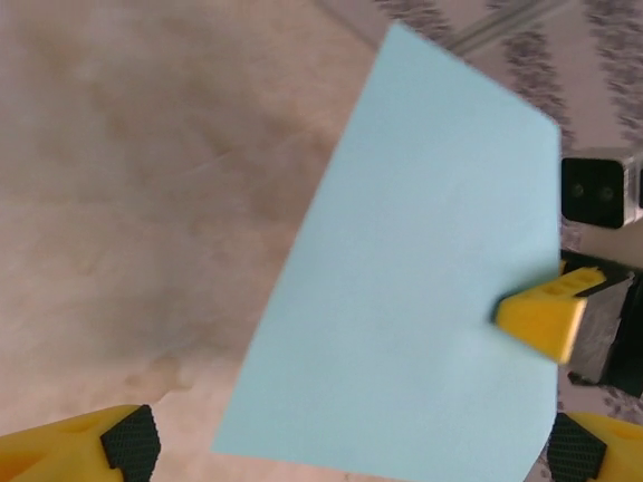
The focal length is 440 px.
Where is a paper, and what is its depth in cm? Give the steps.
Location: (381, 370)
Edge pixels: (364, 473), (521, 102)
Size in the image = sqrt((521 - 364)^2 + (473 - 102)^2) = 403 px
Physical size ≈ 18.6 cm
Distance = focal length * physical size / size in the image = 440 * 18.6 / 403 = 20.3 cm
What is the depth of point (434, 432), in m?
0.226
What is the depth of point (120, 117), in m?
0.294
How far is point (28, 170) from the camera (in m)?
0.238
